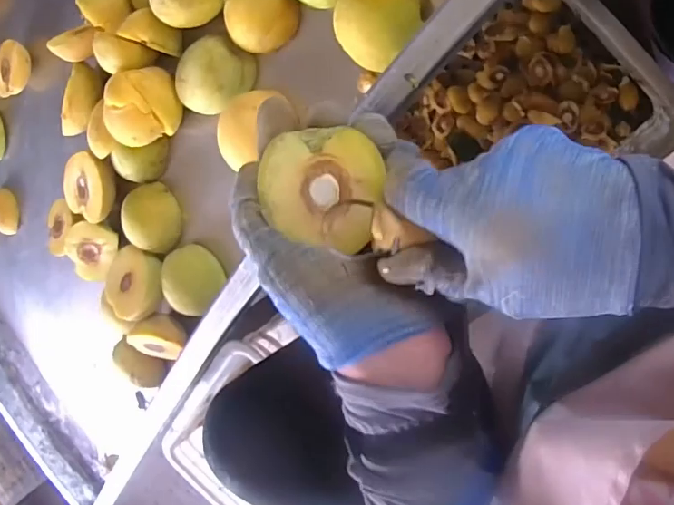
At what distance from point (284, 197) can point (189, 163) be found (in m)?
0.236

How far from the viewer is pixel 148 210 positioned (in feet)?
1.605

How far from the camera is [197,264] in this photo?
0.478m

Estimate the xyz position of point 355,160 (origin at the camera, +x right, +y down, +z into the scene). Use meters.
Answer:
(0.009, -0.045, 0.275)

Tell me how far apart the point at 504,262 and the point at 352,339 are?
0.085 m

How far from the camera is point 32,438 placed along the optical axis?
77.5cm

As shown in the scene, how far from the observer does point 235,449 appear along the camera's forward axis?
0.450 metres

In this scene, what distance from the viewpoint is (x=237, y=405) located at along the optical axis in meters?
0.474

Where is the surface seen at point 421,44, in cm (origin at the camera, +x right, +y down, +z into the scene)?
(4.4, -11.7, 29.7)

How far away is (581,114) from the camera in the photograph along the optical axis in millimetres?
625

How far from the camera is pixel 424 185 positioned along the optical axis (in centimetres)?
23.7

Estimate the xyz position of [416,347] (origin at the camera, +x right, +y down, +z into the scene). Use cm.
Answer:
(3.9, 4.8, 27.5)

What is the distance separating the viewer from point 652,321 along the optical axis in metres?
0.307

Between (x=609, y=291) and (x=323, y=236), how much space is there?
0.469ft

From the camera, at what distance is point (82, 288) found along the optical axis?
0.618m

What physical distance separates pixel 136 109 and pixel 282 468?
308mm
